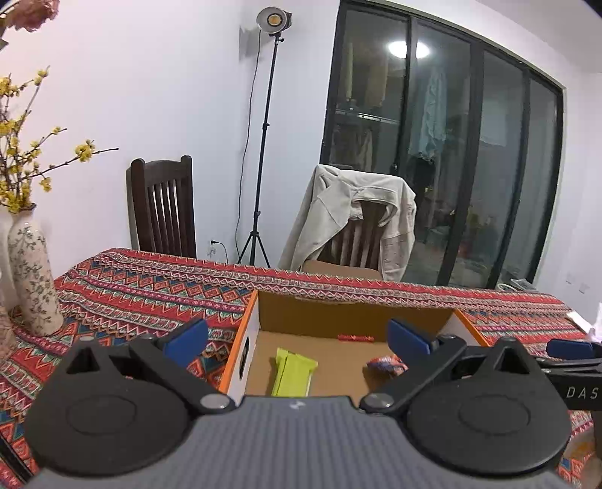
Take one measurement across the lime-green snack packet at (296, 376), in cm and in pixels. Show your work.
Physical size: about 4.3 cm
Edge pixels: (275, 371), (311, 381)
Size in pixels = sqrt((311 - 275)^2 + (381 - 371)^2) = 37 px
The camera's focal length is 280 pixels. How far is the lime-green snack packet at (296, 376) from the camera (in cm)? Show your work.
Depth = focal length * physical size / size in pixels = 280 * 4.3 / 37 = 32.5 cm
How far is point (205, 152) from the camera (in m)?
1.201
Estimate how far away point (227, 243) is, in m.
1.686
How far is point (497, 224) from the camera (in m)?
1.973
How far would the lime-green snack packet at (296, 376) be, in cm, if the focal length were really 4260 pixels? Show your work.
Depth = focal length * physical size / size in pixels = 4260 * 4.3 / 37 = 495.1 cm
